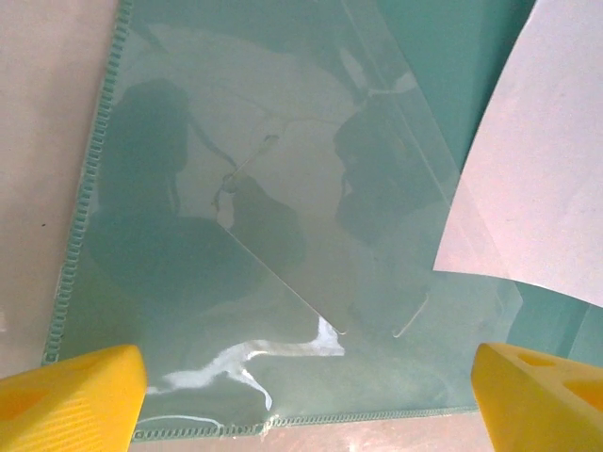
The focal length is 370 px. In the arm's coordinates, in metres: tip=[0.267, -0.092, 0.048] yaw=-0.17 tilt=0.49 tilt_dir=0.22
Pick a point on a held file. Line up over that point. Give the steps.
Held file: at (273, 254)
Going straight down, the gripper lands at: (262, 307)
Error right in the image: about 0.004 m
Error up in the image: about 0.018 m
Image right, in the arm's axes = (cos(yaw), sin(yaw)) = (cos(-0.17), sin(-0.17)) = (0.986, -0.169)
Image up, in the arm's axes = (-sin(yaw), cos(yaw)) = (0.169, 0.986)
Move = error right * image right + error up * image up = 0.004 * (0.986, -0.169) + 0.018 * (0.169, 0.986) = (0.007, 0.017) m
Target = tip + move = (0.267, -0.092) + (0.007, 0.017) = (0.274, -0.075) m
Length of the move = sqrt(0.007^2 + 0.017^2) = 0.018 m
Already lined up (within 0.02 m)? 0.018 < 0.02, so yes
